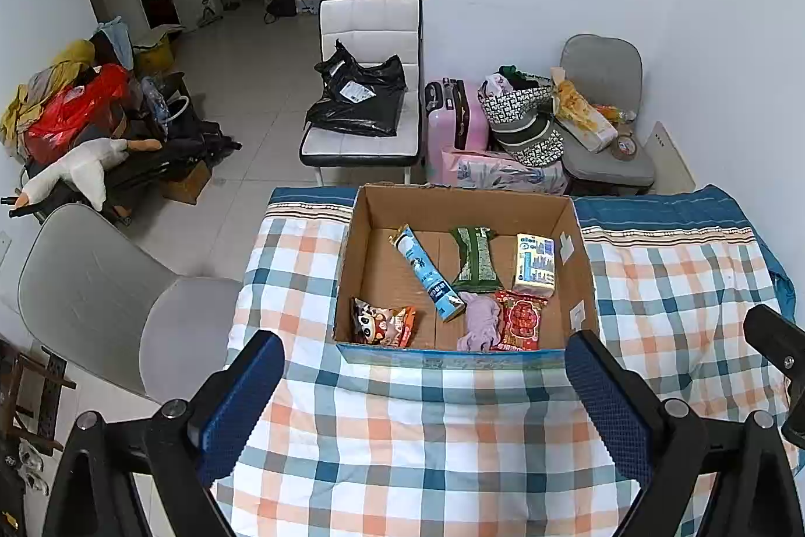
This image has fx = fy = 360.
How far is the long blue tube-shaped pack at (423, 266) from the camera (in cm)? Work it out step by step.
Real size ≈ 16.5 cm
Opposite edges: (400, 229), (456, 317)
Size in pixels = √((456 − 400)² + (317 − 229)²) = 104 px
Distance = focal length × real size / size in pixels = 360 × 16.5 / 104 = 57.1 cm
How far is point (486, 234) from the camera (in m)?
0.558
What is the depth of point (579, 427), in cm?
40.8
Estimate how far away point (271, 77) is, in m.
2.277
